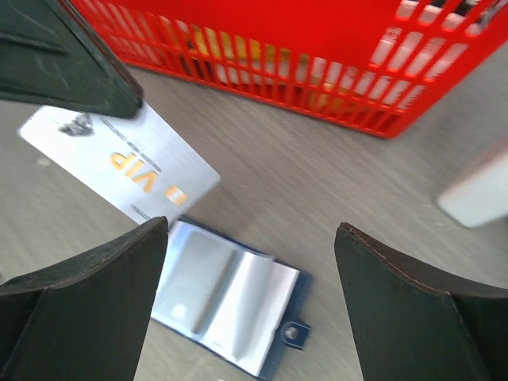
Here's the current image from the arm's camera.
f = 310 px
### remaining gripper advance to the red basket at (360, 65)?
A: 350 millimetres B: 160 millimetres
B: 160 millimetres

### Does the direction the gripper faces take it within 40 millimetres of the red basket at (360, 65)?
A: No B: Yes
A: No

